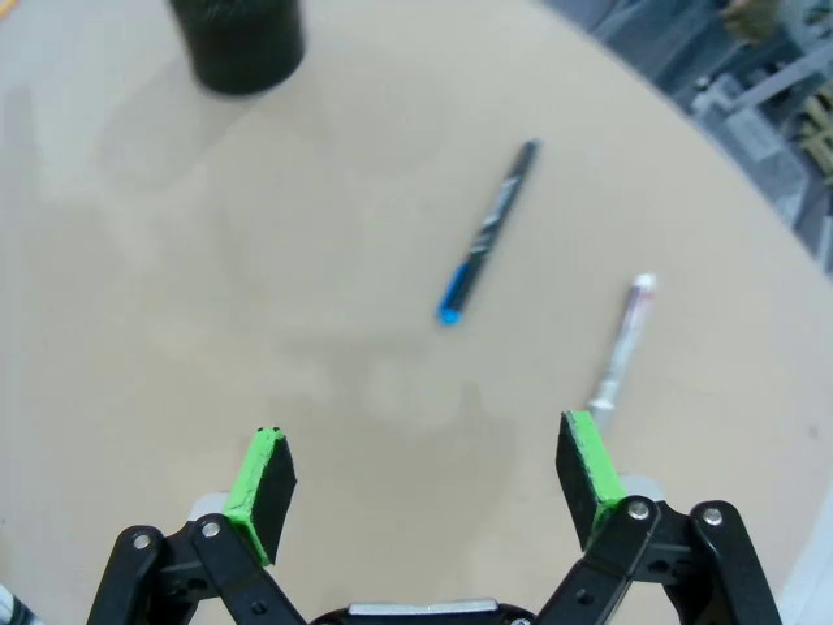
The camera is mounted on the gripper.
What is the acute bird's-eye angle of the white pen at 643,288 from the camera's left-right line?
65°.

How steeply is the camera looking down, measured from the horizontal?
79°.

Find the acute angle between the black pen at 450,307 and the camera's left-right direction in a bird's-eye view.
63°.

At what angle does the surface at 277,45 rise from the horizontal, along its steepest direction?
88°.

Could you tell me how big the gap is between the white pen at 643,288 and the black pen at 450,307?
9.8 cm.

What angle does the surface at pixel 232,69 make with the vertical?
3°.

